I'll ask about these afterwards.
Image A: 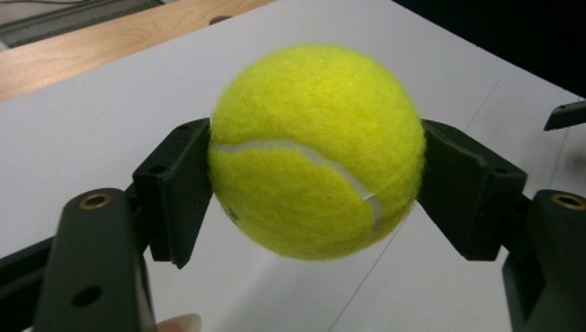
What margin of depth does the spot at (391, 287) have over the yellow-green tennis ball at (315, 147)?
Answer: 12.5 cm
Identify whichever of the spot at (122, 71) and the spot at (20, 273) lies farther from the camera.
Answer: the spot at (122, 71)
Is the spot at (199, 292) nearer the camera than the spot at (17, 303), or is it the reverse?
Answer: the spot at (17, 303)
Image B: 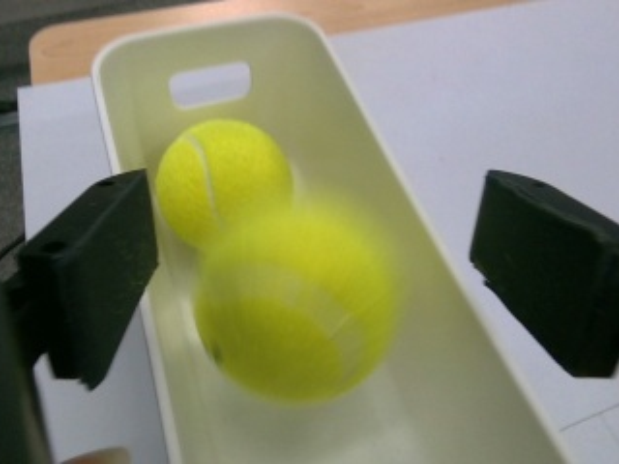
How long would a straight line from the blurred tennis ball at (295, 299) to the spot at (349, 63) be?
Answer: 24.2 cm
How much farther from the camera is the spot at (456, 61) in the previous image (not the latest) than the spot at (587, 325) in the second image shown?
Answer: 33.6 cm
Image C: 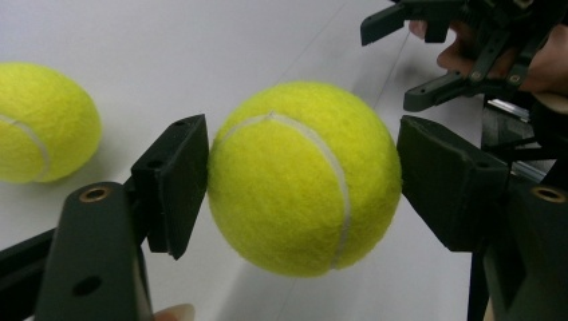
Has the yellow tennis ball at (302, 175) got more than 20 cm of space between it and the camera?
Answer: no
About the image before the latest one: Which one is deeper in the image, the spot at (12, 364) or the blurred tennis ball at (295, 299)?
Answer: the blurred tennis ball at (295, 299)
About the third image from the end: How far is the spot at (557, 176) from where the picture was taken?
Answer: 30.4 cm
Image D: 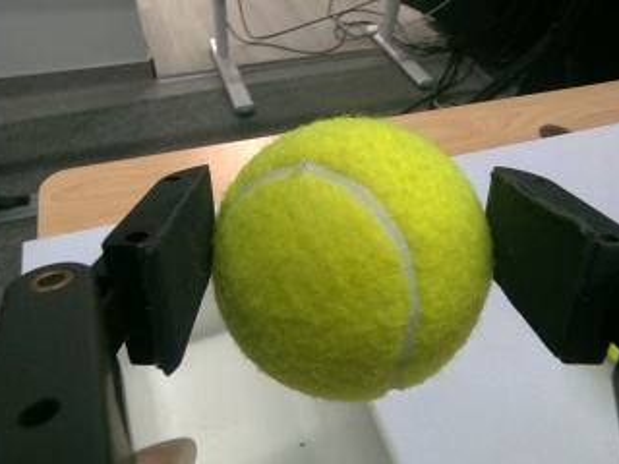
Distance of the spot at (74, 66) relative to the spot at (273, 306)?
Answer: 184.8 cm
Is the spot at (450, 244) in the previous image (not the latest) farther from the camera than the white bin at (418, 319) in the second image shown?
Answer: no
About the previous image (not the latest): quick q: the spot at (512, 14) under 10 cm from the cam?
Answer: no
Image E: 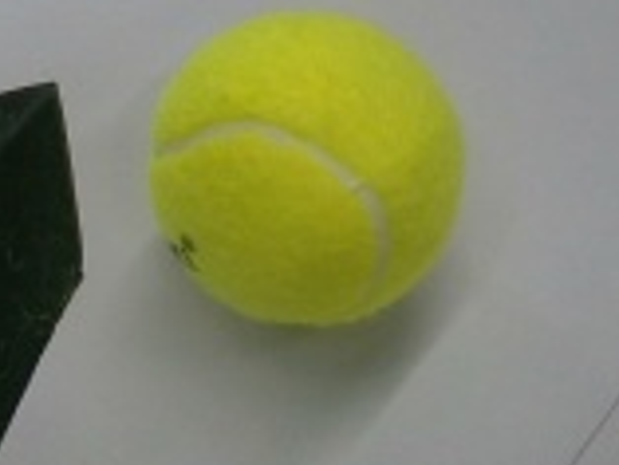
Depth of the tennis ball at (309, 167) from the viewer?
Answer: 15.4 cm
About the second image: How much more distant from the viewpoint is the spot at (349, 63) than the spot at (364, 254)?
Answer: 17.8 cm
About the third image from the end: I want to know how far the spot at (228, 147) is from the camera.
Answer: 9.6 cm
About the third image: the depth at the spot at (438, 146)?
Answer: 8.6 cm
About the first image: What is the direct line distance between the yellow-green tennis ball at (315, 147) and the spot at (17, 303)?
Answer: 7.4 cm
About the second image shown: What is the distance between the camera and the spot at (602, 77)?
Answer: 33.9 cm
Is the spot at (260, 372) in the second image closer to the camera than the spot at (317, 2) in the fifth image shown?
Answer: yes
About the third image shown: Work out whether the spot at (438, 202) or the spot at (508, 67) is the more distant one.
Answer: the spot at (508, 67)
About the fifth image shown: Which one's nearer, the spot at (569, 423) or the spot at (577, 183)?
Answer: the spot at (569, 423)
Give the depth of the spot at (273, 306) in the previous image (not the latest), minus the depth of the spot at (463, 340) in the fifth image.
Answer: -11.1 cm
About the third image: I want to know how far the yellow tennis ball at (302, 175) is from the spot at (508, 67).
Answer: 21.3 cm
